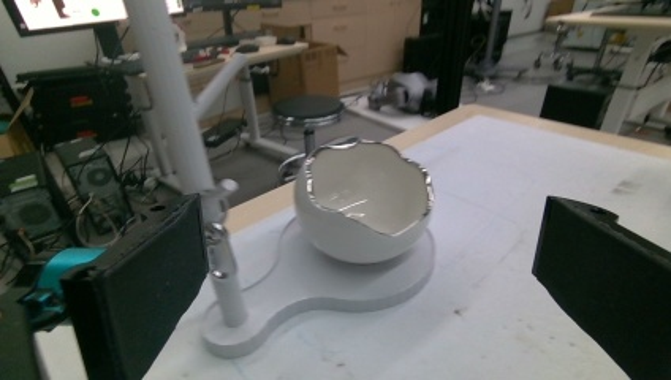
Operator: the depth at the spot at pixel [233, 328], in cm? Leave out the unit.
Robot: 28.2
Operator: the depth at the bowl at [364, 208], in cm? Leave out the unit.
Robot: 38.9
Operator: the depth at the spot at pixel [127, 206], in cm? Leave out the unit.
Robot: 156.0
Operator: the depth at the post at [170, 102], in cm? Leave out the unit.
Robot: 18.7
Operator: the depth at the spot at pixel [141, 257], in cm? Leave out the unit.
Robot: 6.2
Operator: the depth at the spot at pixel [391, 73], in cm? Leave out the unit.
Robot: 344.9
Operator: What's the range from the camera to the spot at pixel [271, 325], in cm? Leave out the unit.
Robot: 29.0
